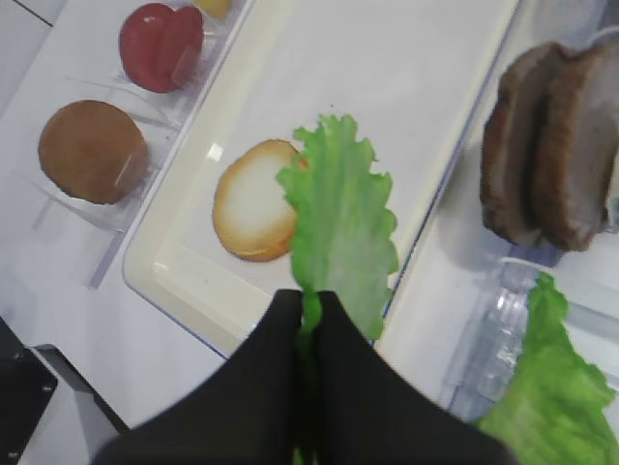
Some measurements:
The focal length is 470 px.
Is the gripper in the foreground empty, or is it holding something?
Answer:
The gripper is holding something.
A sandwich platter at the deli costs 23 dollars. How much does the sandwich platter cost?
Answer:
23 dollars
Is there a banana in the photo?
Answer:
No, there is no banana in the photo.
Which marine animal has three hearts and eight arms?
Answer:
An octopus
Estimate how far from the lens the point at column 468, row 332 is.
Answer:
About 10.4 inches from the camera.
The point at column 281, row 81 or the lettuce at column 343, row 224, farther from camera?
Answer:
It would be the point at column 281, row 81.
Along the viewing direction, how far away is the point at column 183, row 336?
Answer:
About 15.0 inches from the camera.
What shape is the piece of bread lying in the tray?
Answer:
The piece of bread is round.
